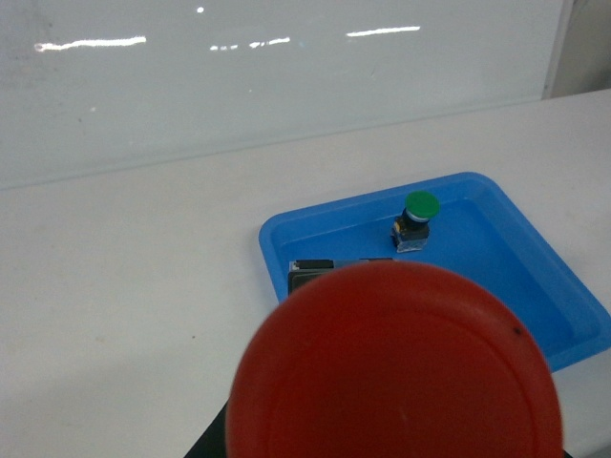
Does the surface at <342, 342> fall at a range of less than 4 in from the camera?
yep
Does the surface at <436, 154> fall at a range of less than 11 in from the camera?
nope
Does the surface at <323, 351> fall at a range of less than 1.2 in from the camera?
nope
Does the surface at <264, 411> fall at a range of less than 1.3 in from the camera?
nope
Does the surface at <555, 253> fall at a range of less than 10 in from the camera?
nope
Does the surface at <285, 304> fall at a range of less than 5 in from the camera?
yep
